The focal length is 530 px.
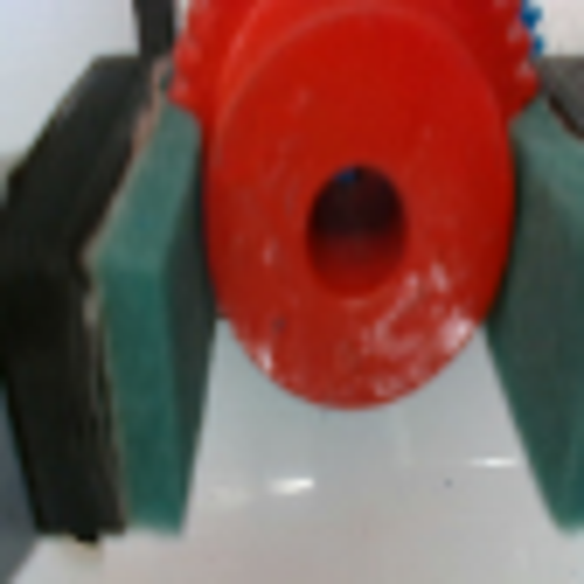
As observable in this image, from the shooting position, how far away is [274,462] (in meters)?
0.347

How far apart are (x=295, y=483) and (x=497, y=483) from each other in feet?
0.500

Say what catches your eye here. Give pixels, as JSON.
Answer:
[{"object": "red gear", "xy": [351, 219]}]

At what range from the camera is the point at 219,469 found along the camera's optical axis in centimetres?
34.7

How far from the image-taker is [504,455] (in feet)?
1.177

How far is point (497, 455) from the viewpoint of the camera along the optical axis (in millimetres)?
358

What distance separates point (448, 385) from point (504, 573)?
204 millimetres

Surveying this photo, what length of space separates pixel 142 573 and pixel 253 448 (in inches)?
6.25

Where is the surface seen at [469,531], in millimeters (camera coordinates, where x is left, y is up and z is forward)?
(-136, -188, 378)

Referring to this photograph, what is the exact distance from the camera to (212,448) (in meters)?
0.341

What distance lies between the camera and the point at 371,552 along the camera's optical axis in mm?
382

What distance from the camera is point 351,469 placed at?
351 millimetres

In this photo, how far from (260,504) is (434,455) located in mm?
128

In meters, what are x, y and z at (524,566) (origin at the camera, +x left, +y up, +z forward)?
(-0.195, -0.233, 0.396)

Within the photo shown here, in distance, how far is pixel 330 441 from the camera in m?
0.342
